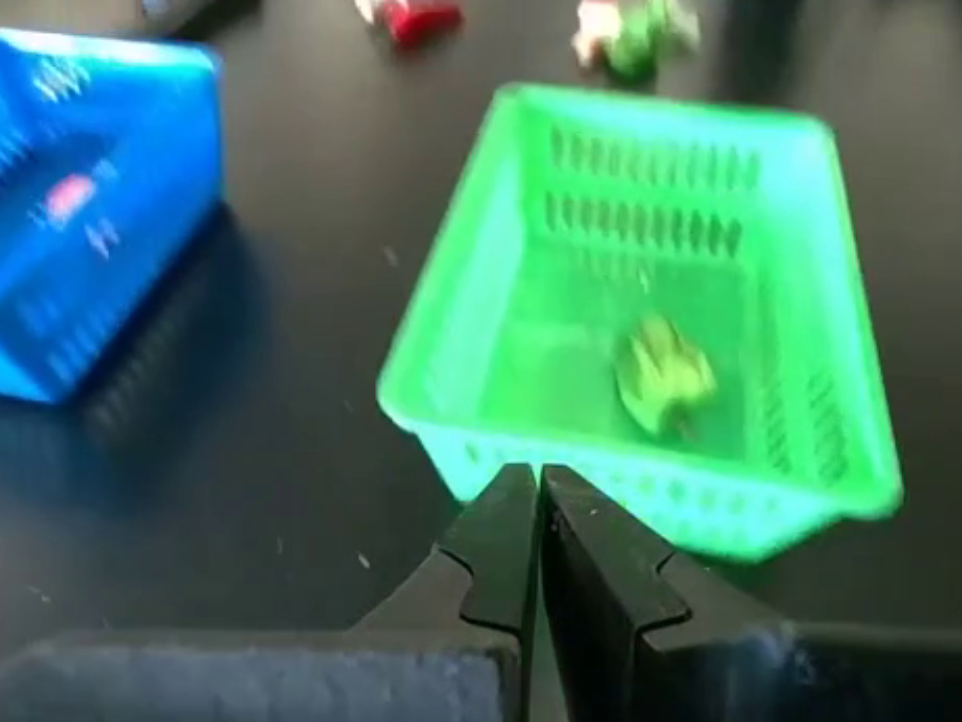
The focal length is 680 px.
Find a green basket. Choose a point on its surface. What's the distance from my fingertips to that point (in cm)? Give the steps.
Where the fingertips would meet: pixel (543, 500), depth ~ 11.0 cm
Green basket: pixel (645, 205), depth ~ 25.4 cm
Ahead = object depth - fingertip depth = 25.4 - 11.0 = 14.4 cm
Right of the fingertips ~ 5.2 cm
Down from the fingertips ~ -8.5 cm
Distance = sqrt(ahead**2 + right**2 + down**2) = sqrt(14.4**2 + 5.2**2 + (-8.5)**2) = 17.5 cm
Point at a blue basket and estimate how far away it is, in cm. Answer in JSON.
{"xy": [13, 184], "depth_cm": 29.1}
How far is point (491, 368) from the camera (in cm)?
22.7
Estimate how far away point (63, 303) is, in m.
0.210
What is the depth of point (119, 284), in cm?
23.7
